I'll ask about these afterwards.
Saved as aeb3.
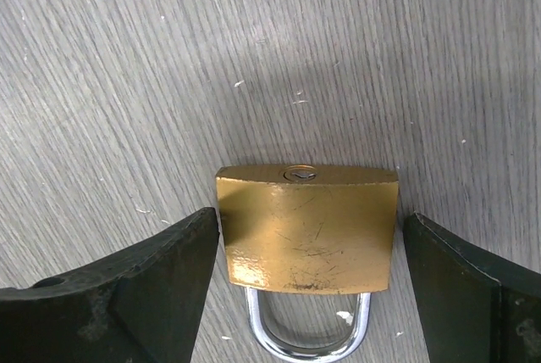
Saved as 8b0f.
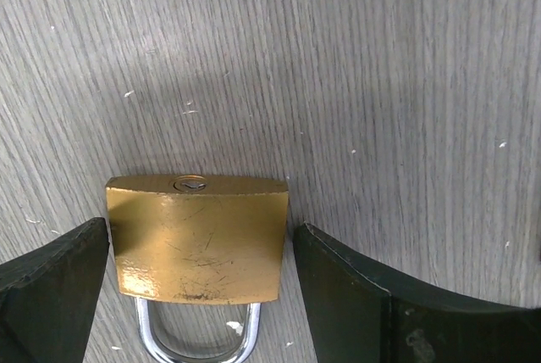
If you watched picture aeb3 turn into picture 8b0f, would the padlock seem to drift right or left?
left
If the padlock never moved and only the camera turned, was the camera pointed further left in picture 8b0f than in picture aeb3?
no
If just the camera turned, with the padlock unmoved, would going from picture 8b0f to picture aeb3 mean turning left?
yes
